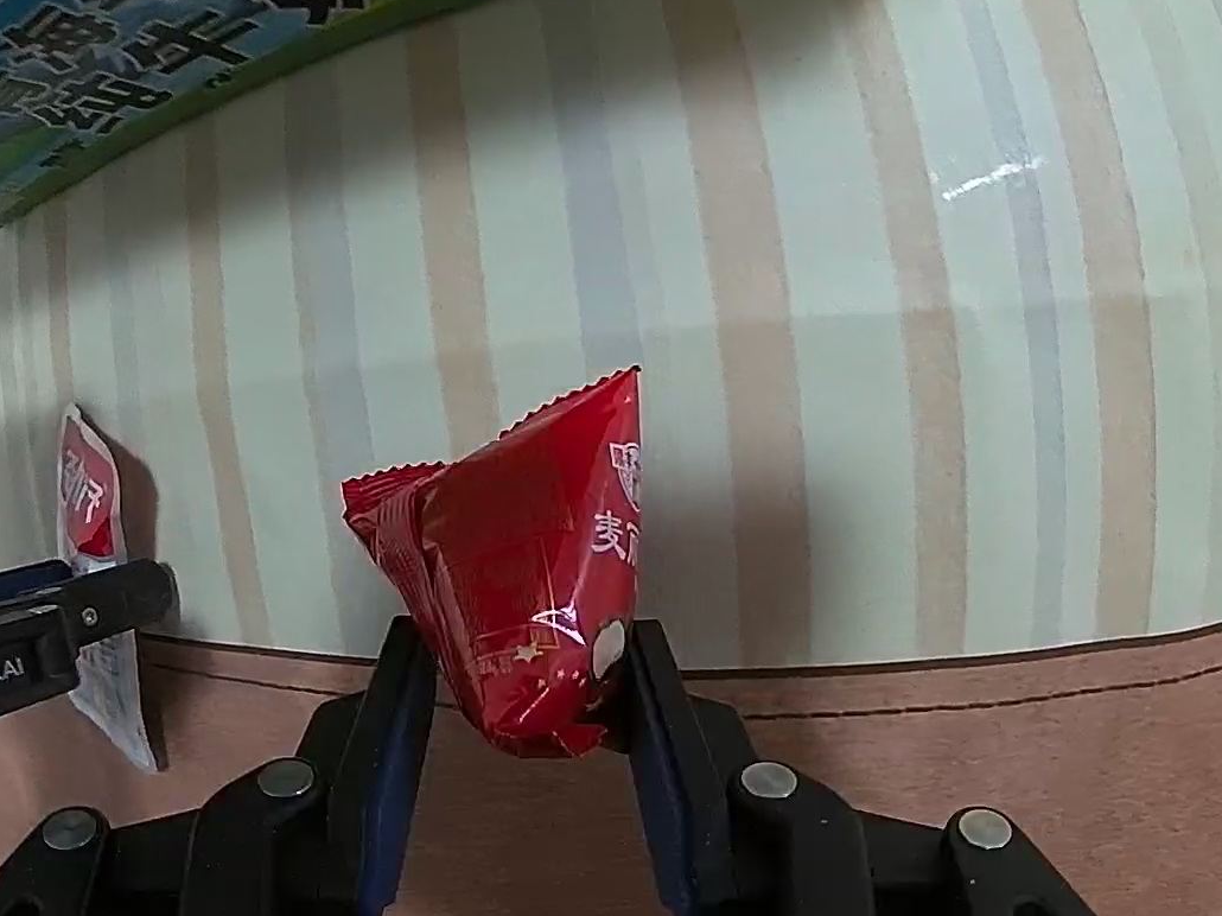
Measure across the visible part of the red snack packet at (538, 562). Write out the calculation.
Actual size: about 4.7 cm
Edges: (491, 443), (607, 733)
Size in the image = sqrt((607 - 491)^2 + (733 - 443)^2) = 312 px
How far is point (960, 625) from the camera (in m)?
0.14
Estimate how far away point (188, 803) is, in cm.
23.9
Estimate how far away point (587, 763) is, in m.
0.18
